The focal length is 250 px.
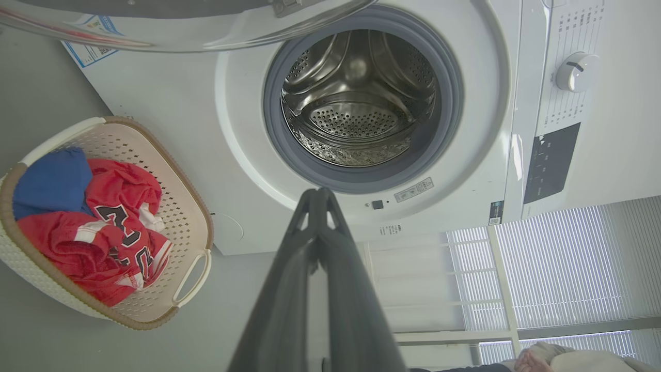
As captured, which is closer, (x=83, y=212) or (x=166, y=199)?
(x=83, y=212)

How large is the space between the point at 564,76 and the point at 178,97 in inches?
24.74

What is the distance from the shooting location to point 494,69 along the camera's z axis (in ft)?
1.230

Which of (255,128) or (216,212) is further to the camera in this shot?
(216,212)

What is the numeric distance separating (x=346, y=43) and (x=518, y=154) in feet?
1.755

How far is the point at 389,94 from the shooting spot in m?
0.791

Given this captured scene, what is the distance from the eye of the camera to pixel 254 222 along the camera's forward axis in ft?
2.040

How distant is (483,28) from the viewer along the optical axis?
0.347 metres

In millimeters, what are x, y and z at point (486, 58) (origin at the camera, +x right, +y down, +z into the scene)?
(236, -181, 369)

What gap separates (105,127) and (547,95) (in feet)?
2.269

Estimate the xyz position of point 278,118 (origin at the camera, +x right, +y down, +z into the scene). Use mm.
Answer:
(-94, -114, 474)

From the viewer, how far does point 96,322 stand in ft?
1.392

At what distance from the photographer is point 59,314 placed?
14.83 inches

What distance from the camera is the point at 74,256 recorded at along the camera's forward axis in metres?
0.340

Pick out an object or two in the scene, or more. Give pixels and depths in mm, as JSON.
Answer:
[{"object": "machine", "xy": [170, 103], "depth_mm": 458}]

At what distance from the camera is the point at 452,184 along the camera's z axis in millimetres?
502

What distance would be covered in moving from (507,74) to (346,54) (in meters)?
0.485

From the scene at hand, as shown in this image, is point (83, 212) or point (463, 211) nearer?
point (83, 212)
